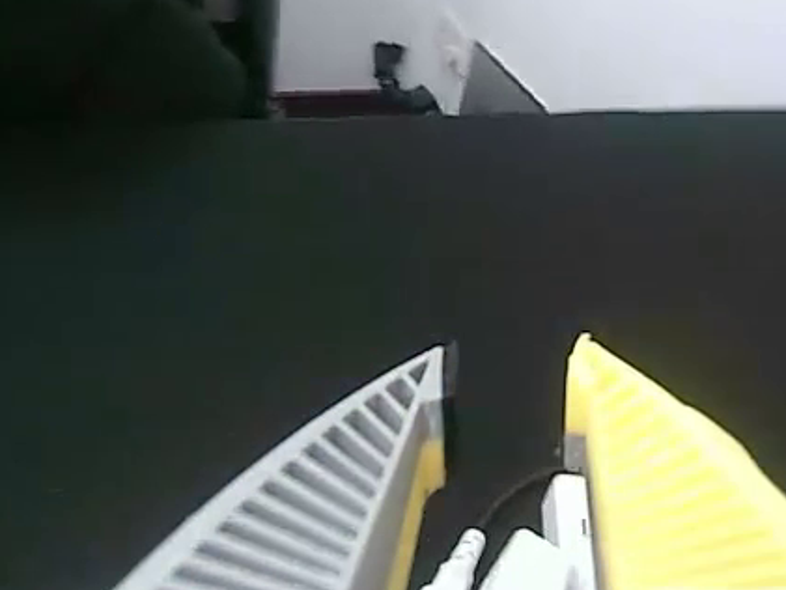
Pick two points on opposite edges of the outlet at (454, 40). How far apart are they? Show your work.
Real size ~ 10.2 cm
Edge pixels: (454, 14), (454, 75)
Apparent size = 75 - 14 = 61 px
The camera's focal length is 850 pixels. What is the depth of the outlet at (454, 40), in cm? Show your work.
Distance = focal length * real size / apparent size = 850 * 10.2 / 61 = 142.1 cm
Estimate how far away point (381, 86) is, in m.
1.675
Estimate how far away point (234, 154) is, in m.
0.471
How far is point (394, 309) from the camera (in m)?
0.388
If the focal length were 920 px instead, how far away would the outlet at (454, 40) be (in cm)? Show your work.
Distance = focal length * real size / apparent size = 920 * 10.2 / 61 = 153.8 cm
